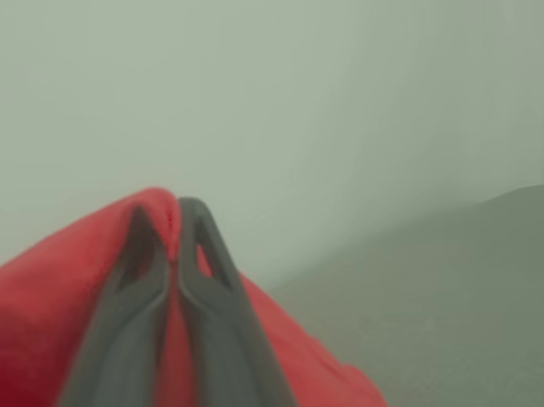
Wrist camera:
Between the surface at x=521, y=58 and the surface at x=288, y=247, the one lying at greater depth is the surface at x=521, y=58.
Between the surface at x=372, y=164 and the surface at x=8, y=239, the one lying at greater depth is the surface at x=372, y=164.
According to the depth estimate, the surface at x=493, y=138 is 130.1 cm from the camera.
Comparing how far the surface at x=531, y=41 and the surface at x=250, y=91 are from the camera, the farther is the surface at x=531, y=41.
